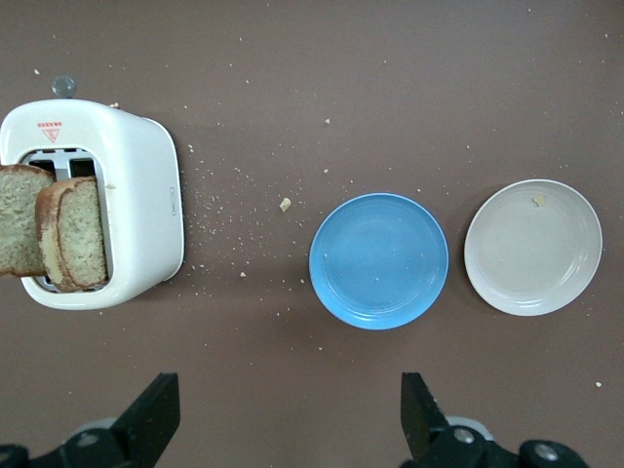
width of the blue plate at [380, 251] more than 300 millimetres? (Y/N) -> N
Taking the small red warning triangle as the fixed target, in which direction, right or left, must the blue plate at [380, 251] travel within the frame? -> left
If the blue plate at [380, 251] is the reference, is the small red warning triangle closer to the camera or farther away? -> closer
quick one: does the blue plate at [380, 251] move right or left to get to the bread slice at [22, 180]? -> left
Picture-wise, does getting the blue plate at [380, 251] to the bread slice require moving it down or up? -> up
Toward the small red warning triangle in the image: is the blue plate at [380, 251] moved up or down? -> up
